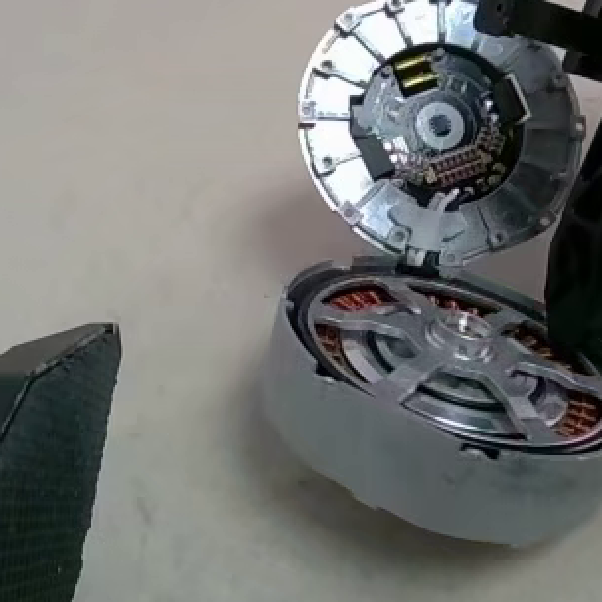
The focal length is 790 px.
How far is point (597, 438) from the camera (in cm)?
16.7
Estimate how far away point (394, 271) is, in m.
0.214
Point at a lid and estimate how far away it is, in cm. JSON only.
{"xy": [440, 126], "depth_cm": 21.9}
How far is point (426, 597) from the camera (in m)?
0.174
